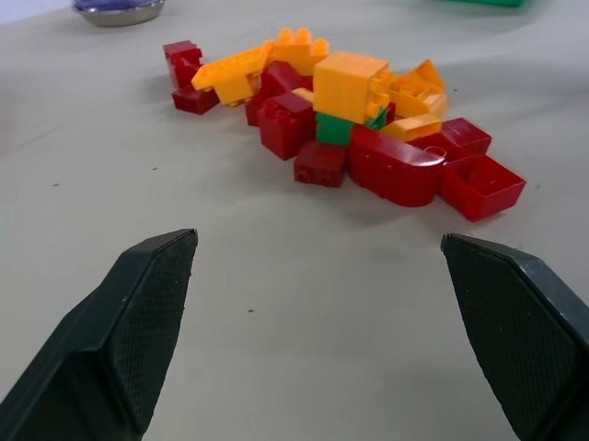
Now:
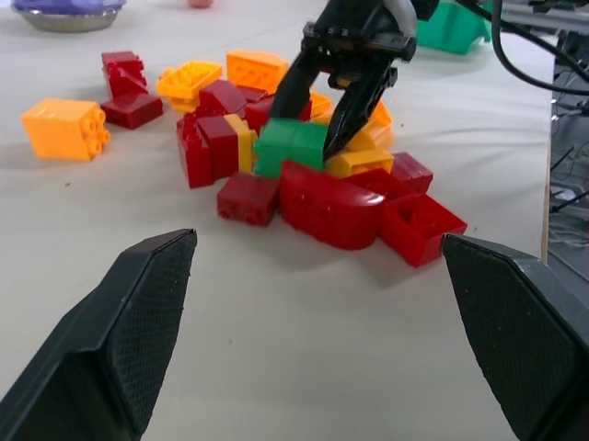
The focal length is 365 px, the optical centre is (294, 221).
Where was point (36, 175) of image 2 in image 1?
[122, 158]
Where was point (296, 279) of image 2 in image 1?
[363, 237]
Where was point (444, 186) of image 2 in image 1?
[500, 144]
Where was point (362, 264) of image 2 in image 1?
[422, 221]
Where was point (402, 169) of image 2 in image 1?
[460, 133]
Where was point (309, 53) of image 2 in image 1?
moved
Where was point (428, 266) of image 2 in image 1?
[487, 220]
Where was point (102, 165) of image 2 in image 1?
[176, 146]
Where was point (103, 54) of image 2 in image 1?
[165, 46]
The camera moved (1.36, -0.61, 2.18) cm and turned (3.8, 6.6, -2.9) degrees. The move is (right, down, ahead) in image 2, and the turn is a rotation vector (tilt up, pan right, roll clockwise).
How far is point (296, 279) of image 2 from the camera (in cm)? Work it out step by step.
In image 1: (363, 237)
Lens distortion: small
With the camera's turn undone = (363, 237) rotated by (-3.8, -6.6, 2.9) degrees = (319, 263)
Disparity in x = 319 - 296 = 23 px
Pixels from centre = 319 - 294 = 25 px
Depth = (focal length · move right - pixels from centre · move ahead) / disparity = (365 · 1.36 - 25 · 2.18) / 23 = (496.4 - 54.5) / 23 = 441.9 / 23 = 19.2 cm
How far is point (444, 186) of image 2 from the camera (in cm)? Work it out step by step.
In image 1: (500, 144)
Lens distortion: small
With the camera's turn undone = (500, 144) rotated by (-3.8, -6.6, 2.9) degrees = (449, 181)
Disparity in x = 449 - 444 = 5 px, too small to triangulate
Depth by eye ≈ 27.3 cm
